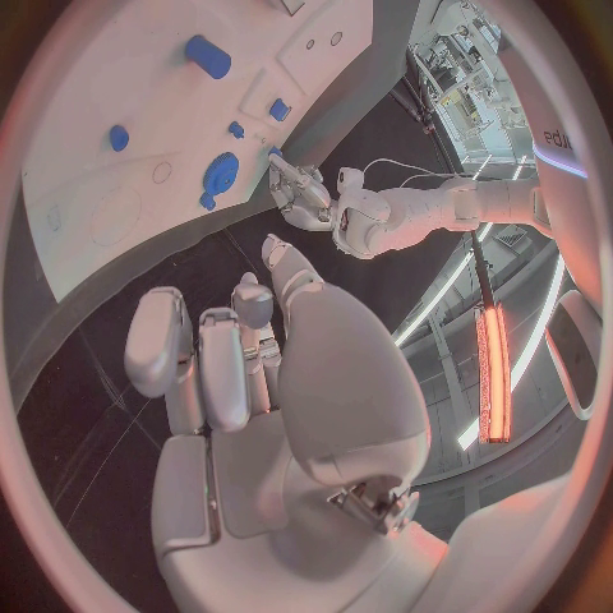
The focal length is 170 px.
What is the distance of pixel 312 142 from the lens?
40.5 cm

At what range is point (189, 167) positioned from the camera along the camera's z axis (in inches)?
6.44

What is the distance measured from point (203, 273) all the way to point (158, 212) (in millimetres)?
697

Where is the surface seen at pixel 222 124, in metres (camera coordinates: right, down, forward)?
(-0.095, -0.178, 0.152)

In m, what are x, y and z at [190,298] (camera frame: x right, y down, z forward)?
(-0.547, -0.033, 0.754)

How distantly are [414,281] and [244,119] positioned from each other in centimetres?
134.9

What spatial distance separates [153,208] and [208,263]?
716 mm

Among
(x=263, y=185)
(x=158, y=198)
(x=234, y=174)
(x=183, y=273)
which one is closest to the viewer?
(x=158, y=198)

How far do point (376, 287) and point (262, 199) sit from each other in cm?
94.2

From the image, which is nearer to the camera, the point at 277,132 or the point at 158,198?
the point at 158,198

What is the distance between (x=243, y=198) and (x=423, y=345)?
3268mm

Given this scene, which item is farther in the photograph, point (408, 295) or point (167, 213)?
point (408, 295)

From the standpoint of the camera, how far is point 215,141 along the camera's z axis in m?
0.165

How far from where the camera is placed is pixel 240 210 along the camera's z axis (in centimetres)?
41.2

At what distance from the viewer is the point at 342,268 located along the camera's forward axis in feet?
3.635

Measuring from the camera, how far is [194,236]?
1.010 feet

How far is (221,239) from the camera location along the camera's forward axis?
83.7cm

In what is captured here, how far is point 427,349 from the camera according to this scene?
2.450m

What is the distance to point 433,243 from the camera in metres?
1.056

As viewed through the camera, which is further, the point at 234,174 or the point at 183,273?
the point at 183,273

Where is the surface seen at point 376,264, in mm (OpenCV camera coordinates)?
(514, -228, 1098)

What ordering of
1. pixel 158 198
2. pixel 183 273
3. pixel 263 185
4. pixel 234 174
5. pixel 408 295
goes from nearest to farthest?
pixel 158 198 < pixel 234 174 < pixel 263 185 < pixel 183 273 < pixel 408 295
